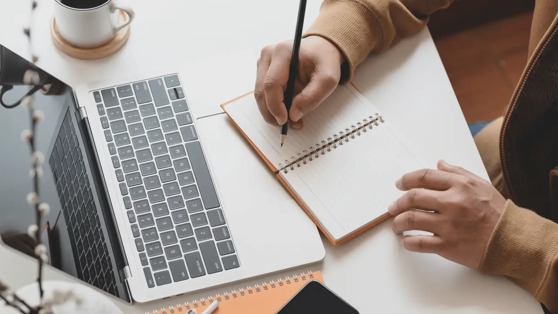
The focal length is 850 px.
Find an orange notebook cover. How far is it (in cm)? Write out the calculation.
Pixel: (250, 298)
Opposite edges: (153, 312), (322, 281)
Size in the image = sqrt((322 - 153)^2 + (312 - 281)^2) = 172 px
Real size ≈ 20.3 cm
Depth = focal length * real size / size in the image = 850 * 20.3 / 172 = 100.3 cm
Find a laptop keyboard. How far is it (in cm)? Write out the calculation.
Pixel: (165, 182)
Opposite edges: (133, 83), (195, 277)
Size in the image = sqrt((195 - 133)^2 + (277 - 83)^2) = 204 px
Real size ≈ 25.6 cm
Depth = focal length * real size / size in the image = 850 * 25.6 / 204 = 106.7 cm
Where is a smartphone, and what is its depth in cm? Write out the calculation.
Pixel: (316, 302)
Opposite edges: (283, 305), (358, 311)
Size in the image = sqrt((358 - 283)^2 + (311 - 305)^2) = 75 px
Real size ≈ 8.6 cm
Depth = focal length * real size / size in the image = 850 * 8.6 / 75 = 97.5 cm
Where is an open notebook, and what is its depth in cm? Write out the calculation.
Pixel: (332, 160)
Opposite edges: (227, 103), (398, 196)
Size in the image = sqrt((398 - 227)^2 + (196 - 103)^2) = 195 px
Real size ≈ 25.1 cm
Depth = focal length * real size / size in the image = 850 * 25.1 / 195 = 109.4 cm
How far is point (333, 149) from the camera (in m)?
1.104
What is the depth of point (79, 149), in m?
1.058
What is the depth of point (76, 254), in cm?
96.5
